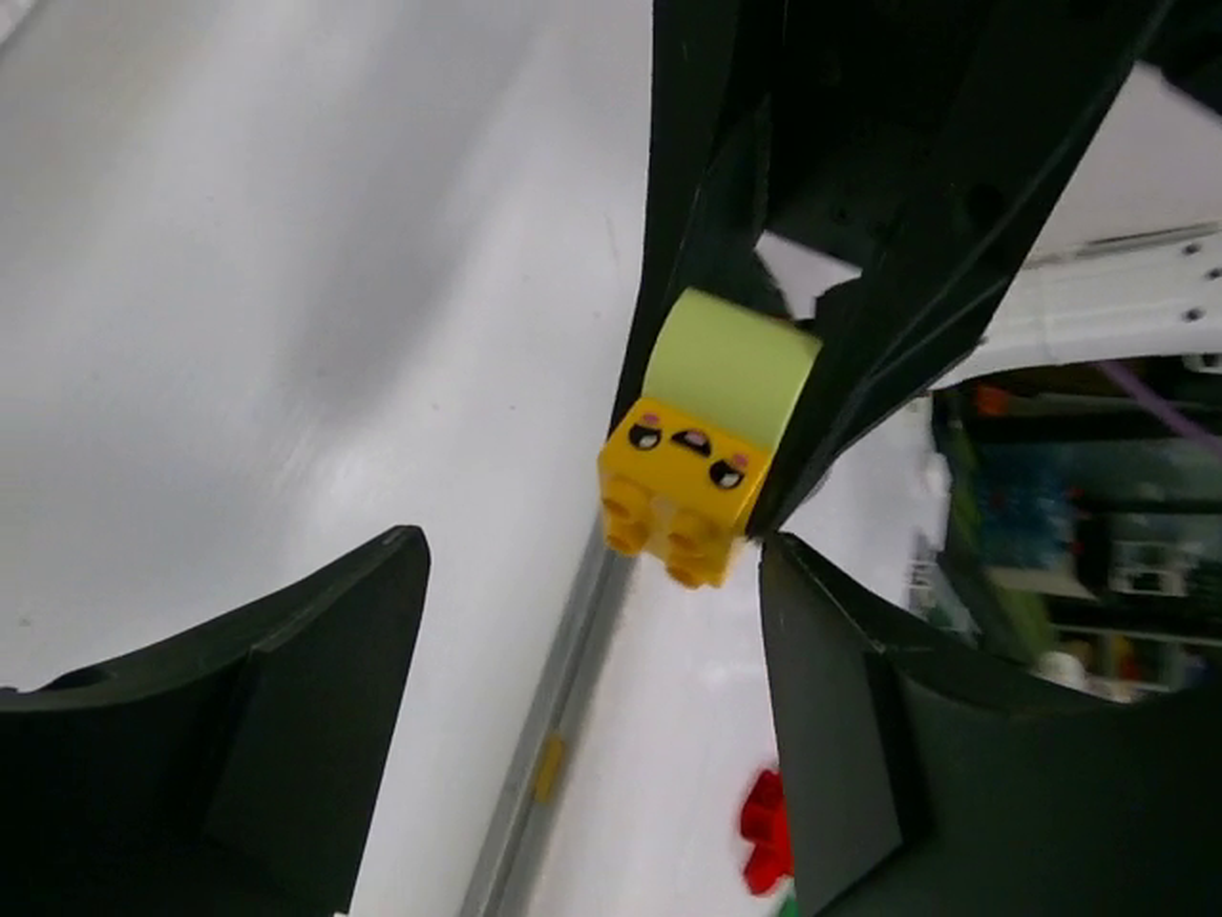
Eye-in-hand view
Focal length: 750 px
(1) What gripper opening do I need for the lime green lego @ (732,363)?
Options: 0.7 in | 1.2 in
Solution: 1.2 in
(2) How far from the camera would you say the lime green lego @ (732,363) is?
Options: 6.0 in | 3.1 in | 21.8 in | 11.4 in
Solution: 6.0 in
